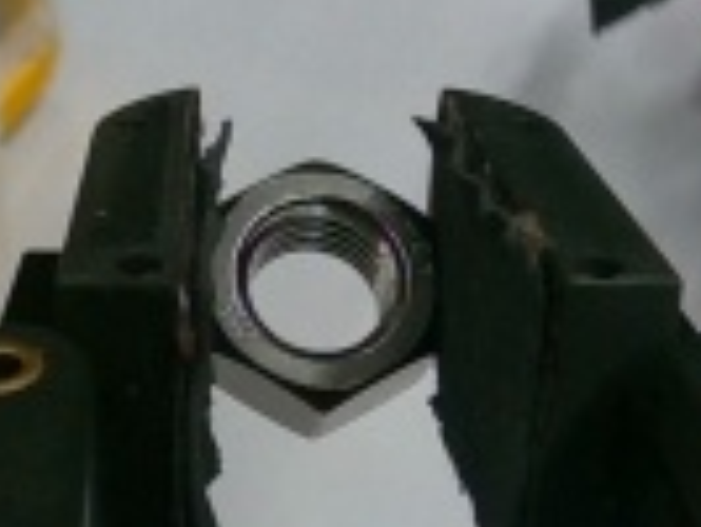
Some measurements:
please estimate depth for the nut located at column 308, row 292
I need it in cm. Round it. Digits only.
35
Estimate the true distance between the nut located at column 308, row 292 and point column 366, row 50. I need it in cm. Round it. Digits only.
11
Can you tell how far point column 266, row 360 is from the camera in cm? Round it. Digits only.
10
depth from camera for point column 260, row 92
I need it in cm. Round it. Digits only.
40
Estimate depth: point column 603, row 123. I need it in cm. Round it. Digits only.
40
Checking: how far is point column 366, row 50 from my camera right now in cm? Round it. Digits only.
41
